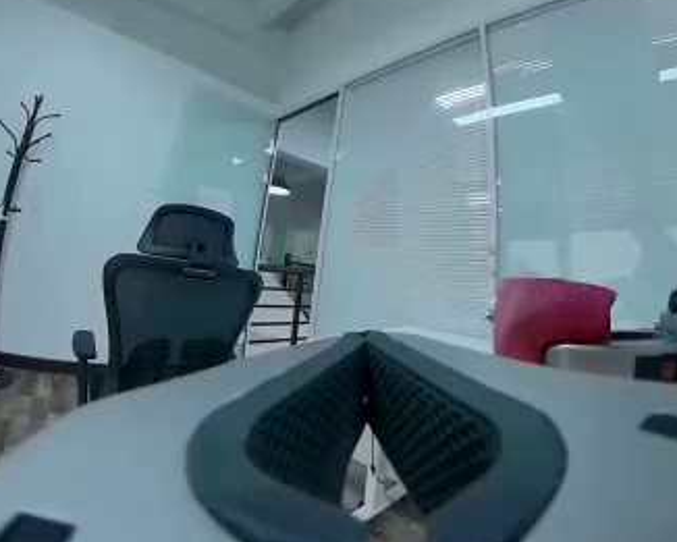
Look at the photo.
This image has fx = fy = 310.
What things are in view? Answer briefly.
Office chair, coat rack, glass partition, blinds, table, red object, gripper fingers

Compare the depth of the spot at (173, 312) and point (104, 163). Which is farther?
Point (104, 163)

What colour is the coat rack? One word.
Black

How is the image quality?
Slightly blurry, with a cool tint

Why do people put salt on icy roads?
Salt lowers the freezing point of water, which helps melt the ice.

